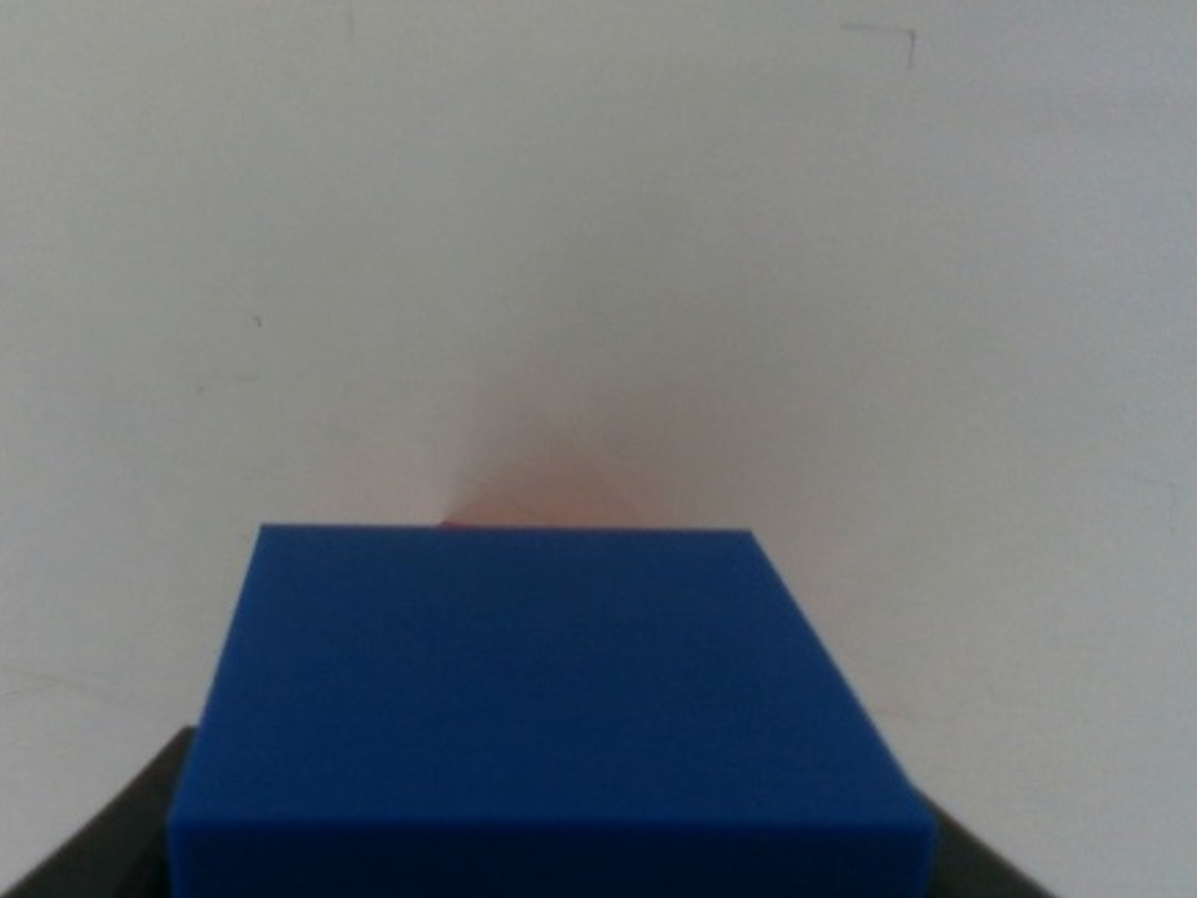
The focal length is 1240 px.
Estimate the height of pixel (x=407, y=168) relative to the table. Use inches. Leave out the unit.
0.0
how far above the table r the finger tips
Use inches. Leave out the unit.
4.6
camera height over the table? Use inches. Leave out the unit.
9.2
